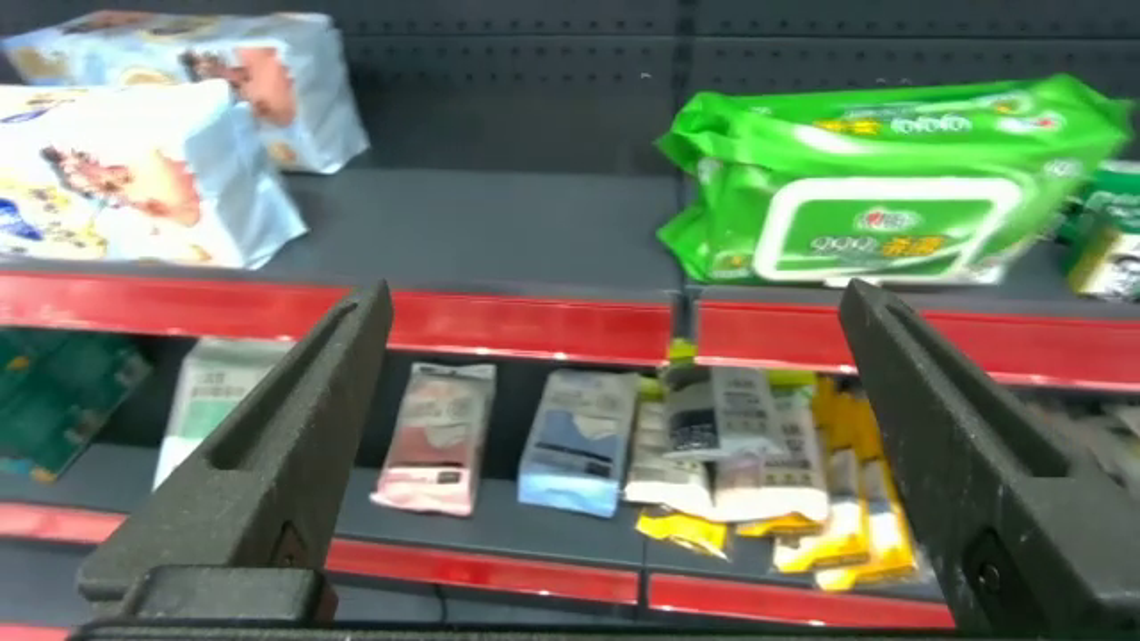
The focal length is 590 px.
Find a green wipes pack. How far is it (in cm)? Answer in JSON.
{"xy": [887, 186], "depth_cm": 27.3}
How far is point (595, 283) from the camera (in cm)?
35.9
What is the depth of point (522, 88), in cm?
57.6
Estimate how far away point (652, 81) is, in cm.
55.3
